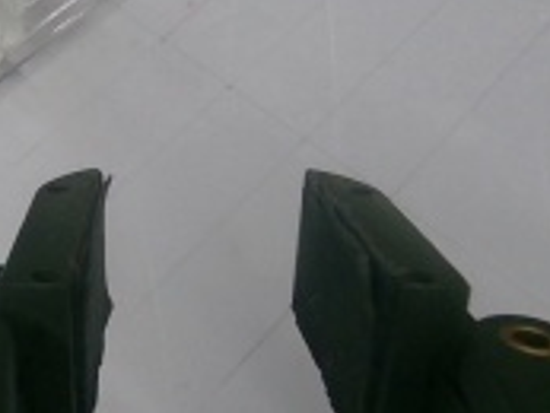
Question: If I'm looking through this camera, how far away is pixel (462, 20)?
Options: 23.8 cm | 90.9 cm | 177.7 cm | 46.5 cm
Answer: 23.8 cm

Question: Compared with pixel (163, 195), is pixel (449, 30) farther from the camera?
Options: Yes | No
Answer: Yes

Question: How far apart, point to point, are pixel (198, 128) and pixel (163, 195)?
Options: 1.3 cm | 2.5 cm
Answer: 2.5 cm

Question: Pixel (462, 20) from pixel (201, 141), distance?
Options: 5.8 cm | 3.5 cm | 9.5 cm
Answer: 9.5 cm

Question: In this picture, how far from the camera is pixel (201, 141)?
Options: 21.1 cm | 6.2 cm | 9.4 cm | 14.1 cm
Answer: 21.1 cm

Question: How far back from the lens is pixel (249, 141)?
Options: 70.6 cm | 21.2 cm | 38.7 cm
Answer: 21.2 cm

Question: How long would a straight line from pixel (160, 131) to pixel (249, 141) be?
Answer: 2.8 cm

